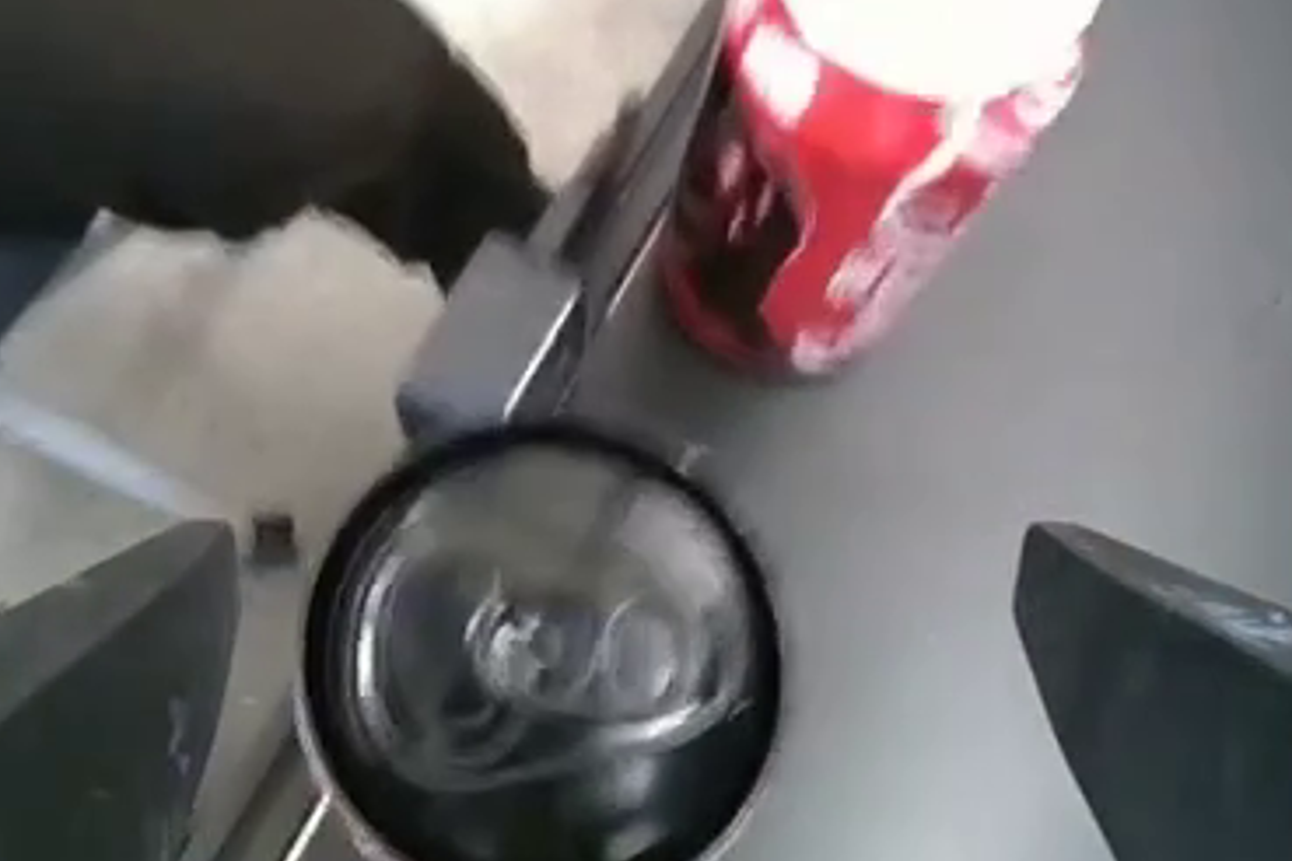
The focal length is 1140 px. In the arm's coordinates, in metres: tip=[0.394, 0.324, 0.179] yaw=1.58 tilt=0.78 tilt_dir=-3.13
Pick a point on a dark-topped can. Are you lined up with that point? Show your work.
Dark-topped can: pixel (540, 663)
Spot straight below the gripper: (615, 612)
Error right in the picture ~ -0.008 m
Error up in the picture ~ -0.006 m
Picture right, in the arm's axes = (cos(yaw), sin(yaw)) = (cos(1.58), sin(1.58)) = (-0.009, 1.000)
Picture up, in the arm's axes = (-sin(yaw), cos(yaw)) = (-1.000, -0.009)
Move = error right * picture right + error up * picture up = -0.008 * (-0.009, 1.000) + (-0.006) * (-1.000, -0.009) = (0.006, -0.008) m
Target = tip + move = (0.394, 0.324) + (0.006, -0.008) = (0.400, 0.316) m
Length of the move = sqrt(0.006**2 + (-0.008)**2) = 0.010 m
Lined up (within 0.02 m)? 0.010 < 0.02, so yes
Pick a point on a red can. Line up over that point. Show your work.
Red can: pixel (873, 96)
Spot straight below the gripper: (615, 612)
Error right in the picture ~ 0.049 m
Error up in the picture ~ 0.095 m
Picture right, in the arm's axes = (cos(yaw), sin(yaw)) = (cos(1.58), sin(1.58)) = (-0.009, 1.000)
Picture up, in the arm's axes = (-sin(yaw), cos(yaw)) = (-1.000, -0.009)
Move = error right * picture right + error up * picture up = 0.049 * (-0.009, 1.000) + 0.095 * (-1.000, -0.009) = (-0.095, 0.048) m
Target = tip + move = (0.394, 0.324) + (-0.095, 0.048) = (0.299, 0.372) m
Length of the move = sqrt((-0.095)**2 + 0.048**2) = 0.106 m
Lined up before moving (within 0.02 m)? 0.106 >= 0.02, so no
